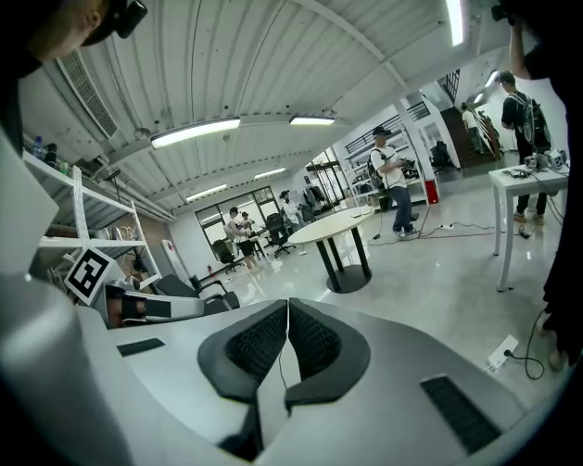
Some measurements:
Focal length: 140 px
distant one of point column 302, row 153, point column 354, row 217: point column 302, row 153
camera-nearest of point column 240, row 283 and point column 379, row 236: point column 379, row 236
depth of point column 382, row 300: 1.10 m
